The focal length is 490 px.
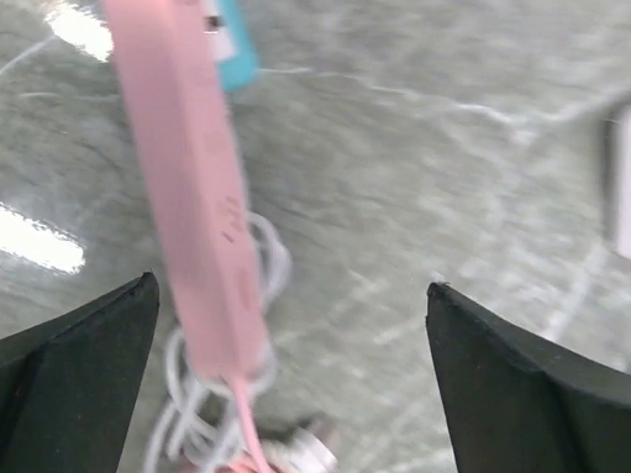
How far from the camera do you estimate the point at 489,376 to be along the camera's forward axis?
0.098 m

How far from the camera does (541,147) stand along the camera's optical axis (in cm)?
35.7

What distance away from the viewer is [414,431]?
1.305ft

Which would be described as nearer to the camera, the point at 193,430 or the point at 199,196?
the point at 199,196

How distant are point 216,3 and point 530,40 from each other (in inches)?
8.61

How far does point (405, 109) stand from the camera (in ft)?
1.010

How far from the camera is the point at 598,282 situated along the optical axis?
0.425m

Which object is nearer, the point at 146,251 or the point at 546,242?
the point at 146,251

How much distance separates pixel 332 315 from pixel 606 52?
0.912 ft

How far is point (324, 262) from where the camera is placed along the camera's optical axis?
0.320 meters

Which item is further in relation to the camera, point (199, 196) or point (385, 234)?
point (385, 234)

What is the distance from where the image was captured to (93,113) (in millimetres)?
245

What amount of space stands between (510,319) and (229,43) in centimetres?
30.9

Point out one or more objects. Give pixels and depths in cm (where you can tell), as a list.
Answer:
- pink power strip (183,145)
- teal plug (232,33): 23.0 cm

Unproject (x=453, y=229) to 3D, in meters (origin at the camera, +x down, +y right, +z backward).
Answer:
(-0.005, 0.100, -0.350)

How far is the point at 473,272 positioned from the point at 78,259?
272 mm

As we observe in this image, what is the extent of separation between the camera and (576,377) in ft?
0.259

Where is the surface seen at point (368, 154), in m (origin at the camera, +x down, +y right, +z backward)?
(-0.052, 0.034, -0.308)
